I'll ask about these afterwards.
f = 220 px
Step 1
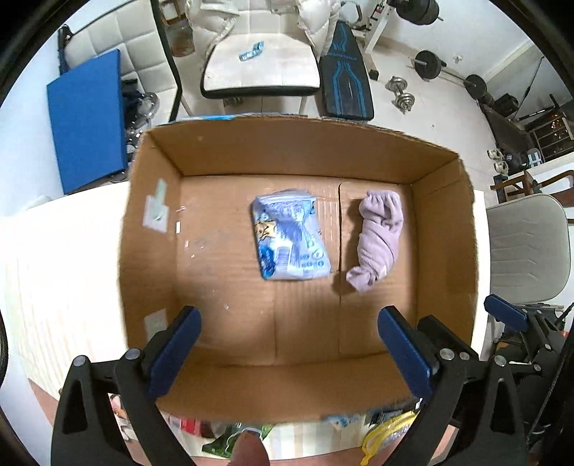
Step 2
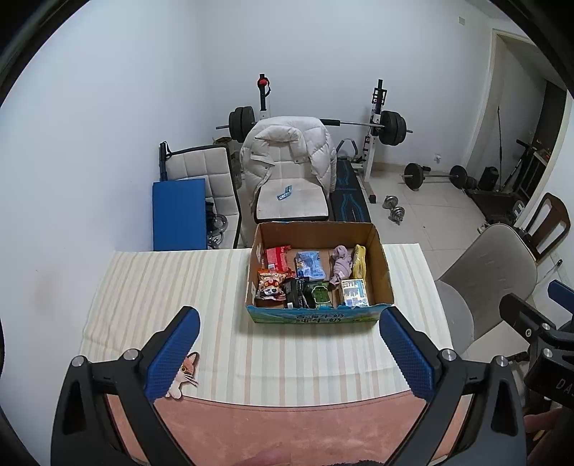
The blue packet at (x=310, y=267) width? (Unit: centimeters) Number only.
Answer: 6.9
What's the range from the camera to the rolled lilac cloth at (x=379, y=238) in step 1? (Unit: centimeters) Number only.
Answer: 20.6
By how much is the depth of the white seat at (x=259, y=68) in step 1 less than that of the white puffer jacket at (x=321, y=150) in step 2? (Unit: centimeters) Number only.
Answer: 65.3
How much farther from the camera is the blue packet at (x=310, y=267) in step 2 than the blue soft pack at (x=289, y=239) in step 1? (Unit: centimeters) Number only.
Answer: 36.0
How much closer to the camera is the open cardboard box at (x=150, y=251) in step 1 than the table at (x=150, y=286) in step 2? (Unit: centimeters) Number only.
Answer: 39.3
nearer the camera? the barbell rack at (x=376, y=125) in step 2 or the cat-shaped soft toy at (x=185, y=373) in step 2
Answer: cat-shaped soft toy
